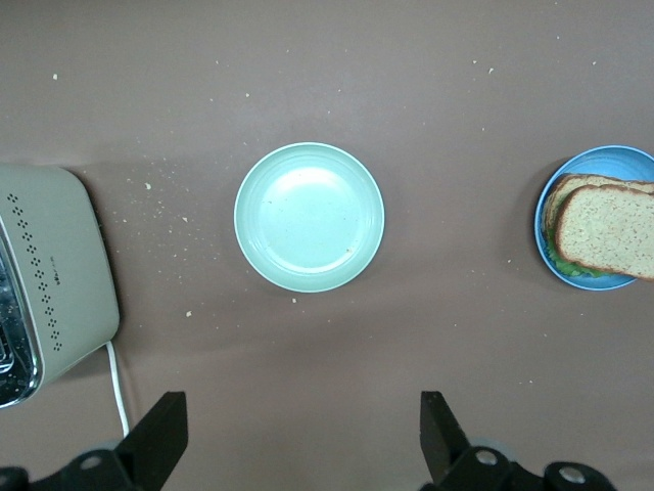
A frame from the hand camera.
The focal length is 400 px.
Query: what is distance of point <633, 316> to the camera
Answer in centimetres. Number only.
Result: 58.1
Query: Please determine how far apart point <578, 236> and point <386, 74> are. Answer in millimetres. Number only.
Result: 326
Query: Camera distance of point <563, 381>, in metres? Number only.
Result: 0.592
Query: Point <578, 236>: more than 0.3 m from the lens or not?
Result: Yes.
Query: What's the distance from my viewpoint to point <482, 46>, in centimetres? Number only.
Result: 51.6
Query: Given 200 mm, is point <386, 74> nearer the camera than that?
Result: No.
